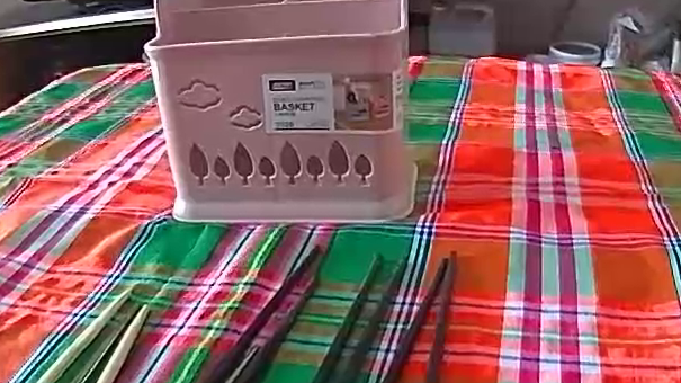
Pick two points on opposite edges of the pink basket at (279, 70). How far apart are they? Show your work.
True size ~ 14.1 cm
Edge pixels: (157, 99), (405, 88)
Size in the image = sqrt((405 - 157)**2 + (99 - 88)**2) = 248 px
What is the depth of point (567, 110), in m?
0.560
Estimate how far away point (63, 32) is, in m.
1.361
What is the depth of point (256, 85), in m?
0.368
